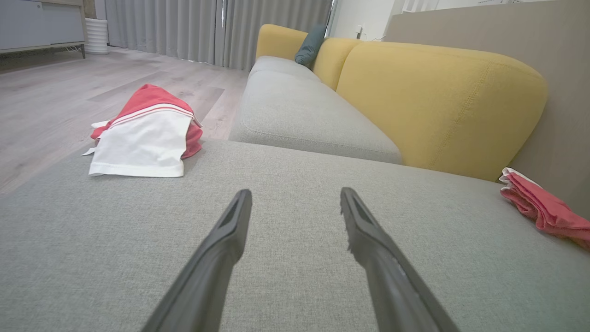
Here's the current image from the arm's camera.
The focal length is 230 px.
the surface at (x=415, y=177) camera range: 472 millimetres
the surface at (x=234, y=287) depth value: 200 millimetres
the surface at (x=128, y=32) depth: 3038 millimetres
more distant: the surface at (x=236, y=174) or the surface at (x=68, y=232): The surface at (x=236, y=174)
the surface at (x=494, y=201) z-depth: 452 millimetres
